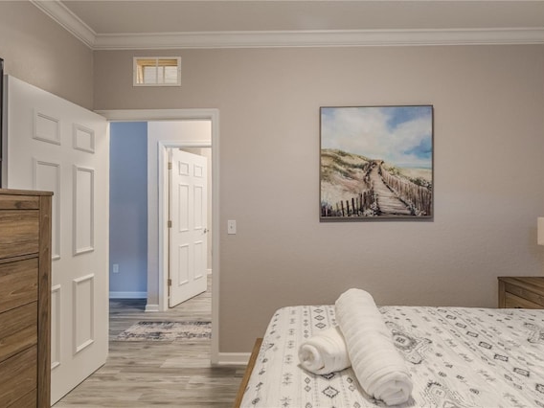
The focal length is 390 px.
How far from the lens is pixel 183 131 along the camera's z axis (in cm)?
484

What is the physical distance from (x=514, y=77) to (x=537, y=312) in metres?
1.92

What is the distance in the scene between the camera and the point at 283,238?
10.5ft

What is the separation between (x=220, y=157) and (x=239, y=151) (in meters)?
0.16

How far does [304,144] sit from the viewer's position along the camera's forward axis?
125 inches

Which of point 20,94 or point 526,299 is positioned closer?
point 20,94

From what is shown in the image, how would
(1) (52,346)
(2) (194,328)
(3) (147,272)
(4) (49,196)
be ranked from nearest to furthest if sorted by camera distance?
(4) (49,196) < (1) (52,346) < (2) (194,328) < (3) (147,272)

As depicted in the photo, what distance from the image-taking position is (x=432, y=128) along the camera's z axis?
309 centimetres

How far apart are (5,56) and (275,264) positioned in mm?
2228

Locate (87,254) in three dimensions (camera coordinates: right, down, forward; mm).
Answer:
(-1344, 367, 2905)

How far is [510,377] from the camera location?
1.34 metres

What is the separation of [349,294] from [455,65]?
227 cm

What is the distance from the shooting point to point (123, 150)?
540 cm

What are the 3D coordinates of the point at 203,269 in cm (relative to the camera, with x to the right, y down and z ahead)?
(-99, 95, 573)

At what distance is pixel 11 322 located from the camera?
1720mm

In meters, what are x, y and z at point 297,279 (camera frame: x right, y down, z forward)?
(0.21, 0.61, 3.18)

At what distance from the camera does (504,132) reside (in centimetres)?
308

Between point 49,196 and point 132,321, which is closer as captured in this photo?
point 49,196

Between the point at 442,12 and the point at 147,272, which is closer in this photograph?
the point at 442,12

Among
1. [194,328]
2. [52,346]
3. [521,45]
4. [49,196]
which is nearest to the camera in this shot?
[49,196]

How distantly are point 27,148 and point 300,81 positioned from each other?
197 centimetres

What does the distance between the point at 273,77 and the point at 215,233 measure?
1352 mm

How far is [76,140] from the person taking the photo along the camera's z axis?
2.78 m
